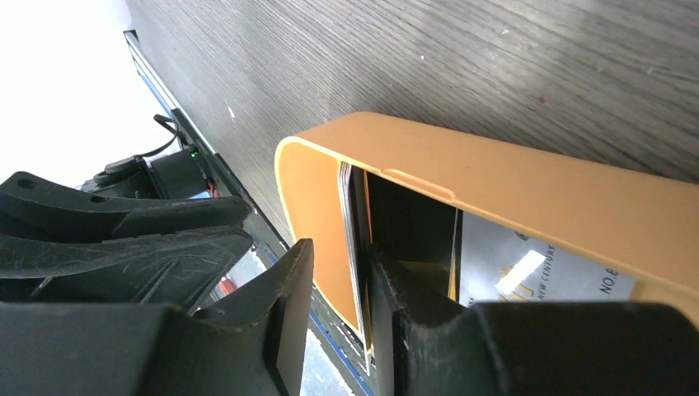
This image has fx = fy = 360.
The z-distance from the camera to the surface at (342,160) is one hundred seventeen millimetres.
The surface at (608,199) is at a depth of seventy-eight millimetres.
The surface at (326,357) lies at roughly four hundred sixteen millimetres from the camera.
